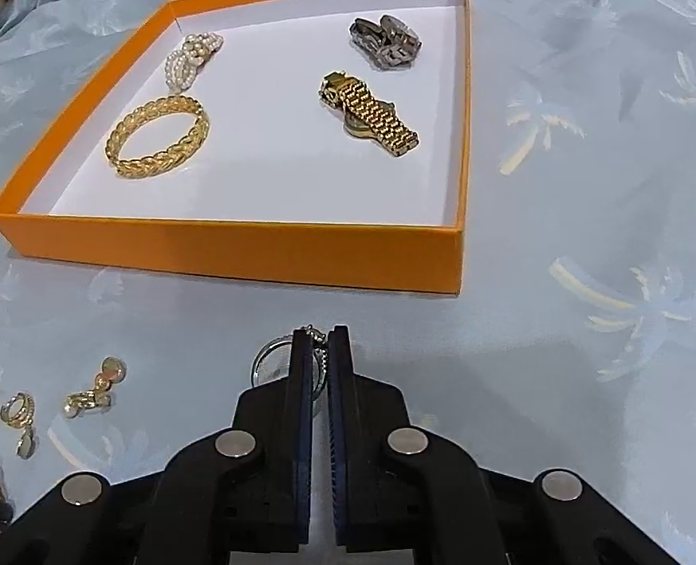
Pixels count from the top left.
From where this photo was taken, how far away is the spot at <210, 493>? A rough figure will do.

70mm.

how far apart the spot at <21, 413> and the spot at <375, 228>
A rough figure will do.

It comes to 146mm.

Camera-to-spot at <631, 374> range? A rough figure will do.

It's 124mm away.

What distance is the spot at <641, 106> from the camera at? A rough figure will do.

I'd estimate 177mm.

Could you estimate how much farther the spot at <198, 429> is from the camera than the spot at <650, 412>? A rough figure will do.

About 26mm.

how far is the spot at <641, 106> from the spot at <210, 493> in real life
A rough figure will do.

Just about 212mm.

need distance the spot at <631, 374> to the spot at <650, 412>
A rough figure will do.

About 13mm.

